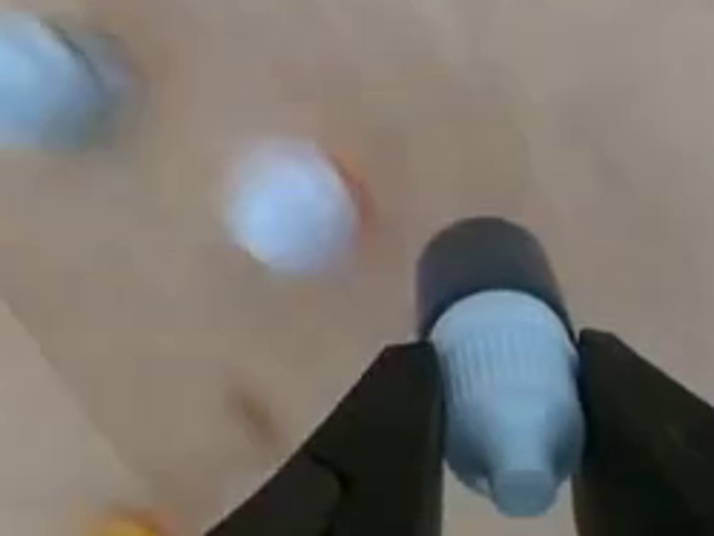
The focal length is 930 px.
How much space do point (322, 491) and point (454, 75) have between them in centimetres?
11.1

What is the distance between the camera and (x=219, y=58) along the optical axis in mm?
168

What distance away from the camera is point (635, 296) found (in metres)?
0.167

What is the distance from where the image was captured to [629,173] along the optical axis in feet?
0.539

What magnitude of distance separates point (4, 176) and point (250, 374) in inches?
2.31

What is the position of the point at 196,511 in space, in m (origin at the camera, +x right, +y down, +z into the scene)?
(-0.030, 0.046, 0.182)

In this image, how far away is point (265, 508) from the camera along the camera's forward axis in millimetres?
67

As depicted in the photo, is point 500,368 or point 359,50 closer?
point 500,368

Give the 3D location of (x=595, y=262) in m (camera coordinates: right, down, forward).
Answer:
(0.044, -0.001, 0.167)

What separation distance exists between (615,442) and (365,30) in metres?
0.104

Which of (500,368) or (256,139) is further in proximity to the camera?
(256,139)

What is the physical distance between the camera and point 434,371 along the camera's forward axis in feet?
0.305

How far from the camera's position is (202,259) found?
0.570ft

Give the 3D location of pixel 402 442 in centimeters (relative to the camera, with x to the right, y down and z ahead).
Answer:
(0.4, 1.4, 7.6)

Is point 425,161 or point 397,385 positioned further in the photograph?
point 425,161

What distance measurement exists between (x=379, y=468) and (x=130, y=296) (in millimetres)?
114

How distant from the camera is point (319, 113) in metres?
0.168

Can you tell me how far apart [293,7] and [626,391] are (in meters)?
0.105

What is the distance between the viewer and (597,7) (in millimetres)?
161

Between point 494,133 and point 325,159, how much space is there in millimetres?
31

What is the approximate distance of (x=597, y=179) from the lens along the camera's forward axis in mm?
165
